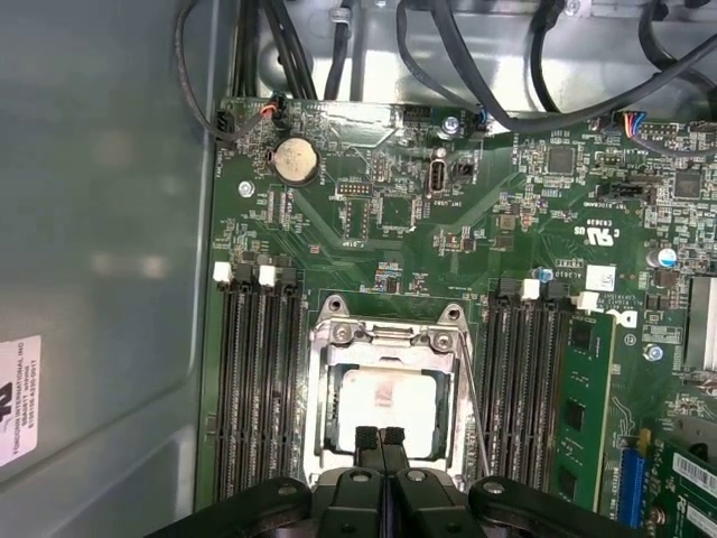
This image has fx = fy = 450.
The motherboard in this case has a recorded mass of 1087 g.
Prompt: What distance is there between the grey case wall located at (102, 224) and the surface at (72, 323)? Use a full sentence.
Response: The grey case wall located at (102, 224) and the surface at (72, 323) are 0.031 m apart.

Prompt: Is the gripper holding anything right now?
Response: No, the gripper's jaws look empty, with their tips in front of the processor socket.

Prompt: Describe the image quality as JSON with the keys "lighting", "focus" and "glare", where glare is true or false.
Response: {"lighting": "bright", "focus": "mostly sharp", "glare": true}

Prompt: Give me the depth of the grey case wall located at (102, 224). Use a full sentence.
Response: The estimated depth of the grey case wall located at (102, 224) from the camera is 0.135 m.

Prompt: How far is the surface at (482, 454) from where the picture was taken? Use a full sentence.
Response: The distance between the lens and the surface at (482, 454) is 0.206 m.

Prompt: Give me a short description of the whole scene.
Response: The view looks down into an open grey metal computer case with a green motherboard inside. A processor sits in a metal socket between two banks of dark memory slots, and black cables run along the top. A black gripper reaches in from the bottom edge.

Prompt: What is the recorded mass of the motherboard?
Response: The motherboard's recorded mass is 1087 g.

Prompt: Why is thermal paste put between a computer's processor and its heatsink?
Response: It fills tiny air gaps so that heat passes more easily from the processor to the heatsink.

